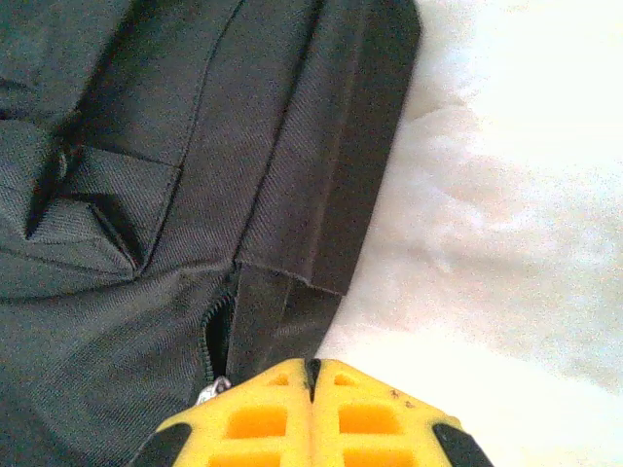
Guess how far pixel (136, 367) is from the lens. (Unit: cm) 14 centimeters
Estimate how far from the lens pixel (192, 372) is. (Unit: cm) 14 centimeters
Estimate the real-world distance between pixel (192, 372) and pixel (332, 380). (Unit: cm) 8 centimeters
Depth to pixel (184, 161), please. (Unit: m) 0.15 meters
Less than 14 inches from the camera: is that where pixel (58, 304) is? yes
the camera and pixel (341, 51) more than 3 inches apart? yes
